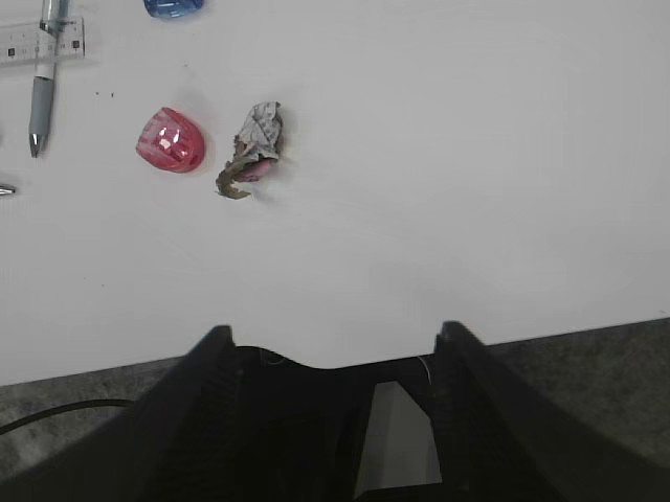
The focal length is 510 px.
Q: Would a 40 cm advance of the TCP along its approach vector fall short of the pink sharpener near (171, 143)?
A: no
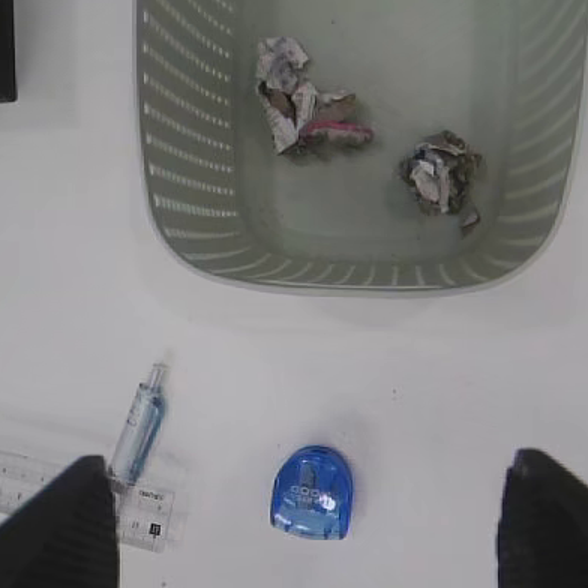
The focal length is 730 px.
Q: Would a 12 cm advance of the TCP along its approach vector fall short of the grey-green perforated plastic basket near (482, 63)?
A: yes
